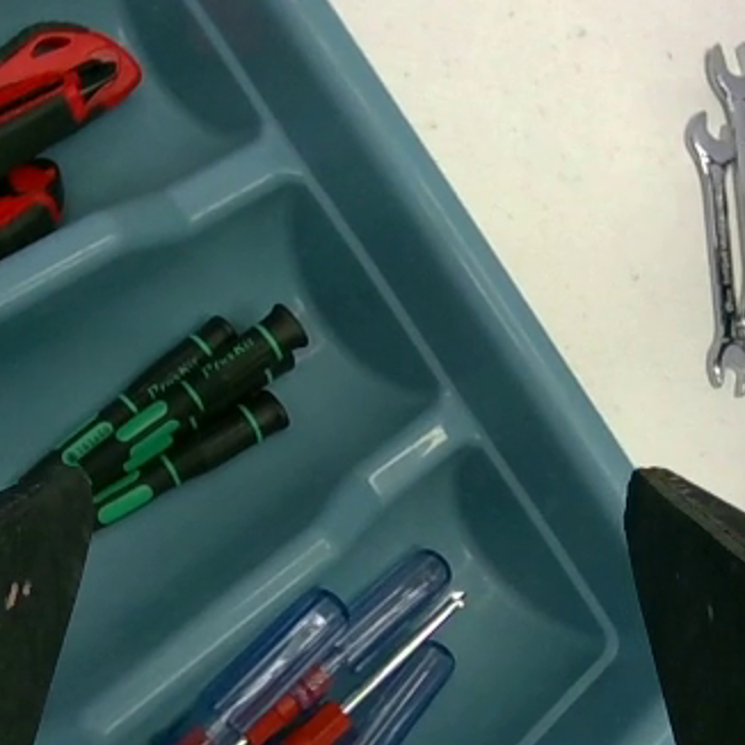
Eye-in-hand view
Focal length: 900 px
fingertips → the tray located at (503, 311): 17 cm
